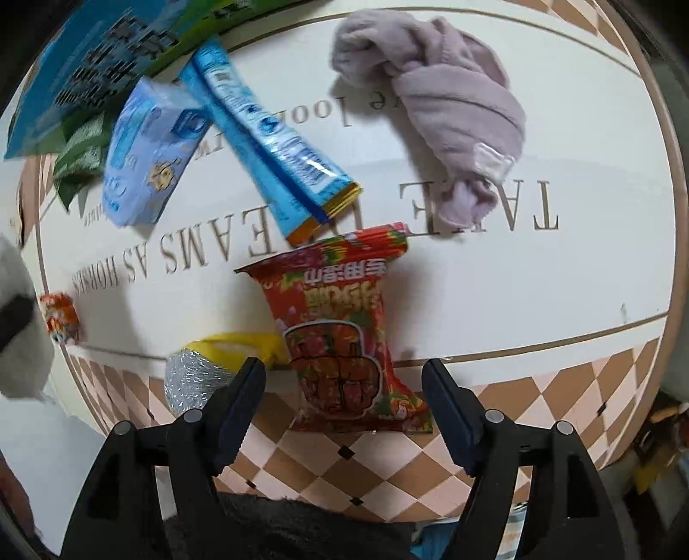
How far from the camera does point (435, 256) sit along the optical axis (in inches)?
3.93

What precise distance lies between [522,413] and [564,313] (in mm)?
64

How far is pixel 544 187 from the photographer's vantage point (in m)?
0.083

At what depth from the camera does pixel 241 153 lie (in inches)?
3.99

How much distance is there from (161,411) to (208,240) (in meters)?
0.175

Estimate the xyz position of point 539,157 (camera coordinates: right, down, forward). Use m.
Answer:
(0.084, -0.057, 0.080)

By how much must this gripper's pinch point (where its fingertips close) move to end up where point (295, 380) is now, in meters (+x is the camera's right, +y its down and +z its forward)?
(-0.027, 0.010, 0.002)

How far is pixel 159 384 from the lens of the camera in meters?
0.162

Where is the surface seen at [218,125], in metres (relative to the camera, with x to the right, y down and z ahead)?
(-0.062, -0.081, 0.100)

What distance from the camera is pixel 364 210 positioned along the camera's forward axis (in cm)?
10.1

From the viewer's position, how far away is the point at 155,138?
91 millimetres

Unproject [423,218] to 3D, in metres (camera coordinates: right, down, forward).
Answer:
(0.030, -0.028, 0.097)

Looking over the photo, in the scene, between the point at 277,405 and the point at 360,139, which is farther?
the point at 277,405

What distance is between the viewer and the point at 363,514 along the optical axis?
0.164m

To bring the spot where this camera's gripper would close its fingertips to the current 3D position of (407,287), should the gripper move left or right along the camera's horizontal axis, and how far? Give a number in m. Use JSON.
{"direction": "right", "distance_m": 0.024}

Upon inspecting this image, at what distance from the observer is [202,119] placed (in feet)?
0.330

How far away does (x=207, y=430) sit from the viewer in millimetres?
60

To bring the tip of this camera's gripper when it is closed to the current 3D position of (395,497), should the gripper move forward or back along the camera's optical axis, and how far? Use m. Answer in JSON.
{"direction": "forward", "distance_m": 0.022}

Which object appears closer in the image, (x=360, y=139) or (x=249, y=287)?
(x=360, y=139)

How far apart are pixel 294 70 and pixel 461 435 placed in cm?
15.4

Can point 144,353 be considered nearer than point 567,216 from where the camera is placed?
No

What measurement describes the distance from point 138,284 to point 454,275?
18.6cm

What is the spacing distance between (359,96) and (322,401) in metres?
0.135

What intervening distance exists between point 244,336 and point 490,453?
117 mm

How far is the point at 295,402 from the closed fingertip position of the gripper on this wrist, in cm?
4.1
